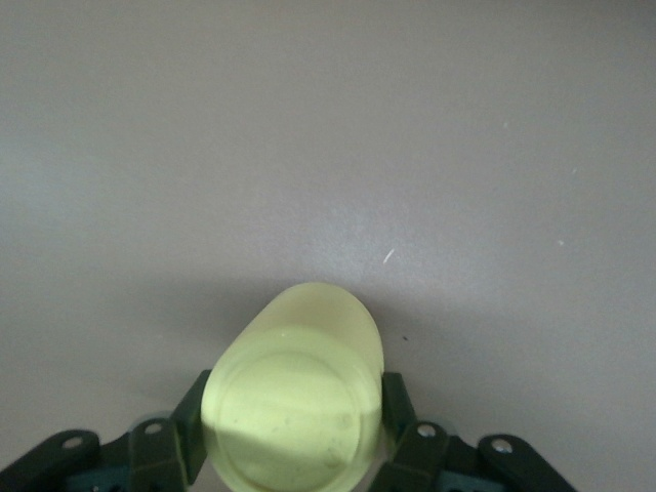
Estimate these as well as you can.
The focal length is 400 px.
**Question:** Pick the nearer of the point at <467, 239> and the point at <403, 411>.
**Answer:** Between the point at <467, 239> and the point at <403, 411>, the one that comes first in depth is the point at <403, 411>.

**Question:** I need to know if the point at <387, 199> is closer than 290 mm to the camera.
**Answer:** Yes.

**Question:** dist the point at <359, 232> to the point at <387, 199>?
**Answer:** Measured point to point, the point at <359, 232> and the point at <387, 199> are 24 mm apart.

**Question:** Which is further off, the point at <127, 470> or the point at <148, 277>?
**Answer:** When the point at <127, 470> and the point at <148, 277> are compared by camera distance, the farther is the point at <148, 277>.

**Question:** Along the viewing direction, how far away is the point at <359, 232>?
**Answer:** In camera coordinates, the point at <359, 232> has a depth of 220 mm.

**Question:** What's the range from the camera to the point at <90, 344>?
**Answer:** Along the camera's viewing axis, the point at <90, 344> is 224 mm out.

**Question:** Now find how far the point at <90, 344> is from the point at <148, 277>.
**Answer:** The Euclidean distance from the point at <148, 277> to the point at <90, 344> measures 50 mm.

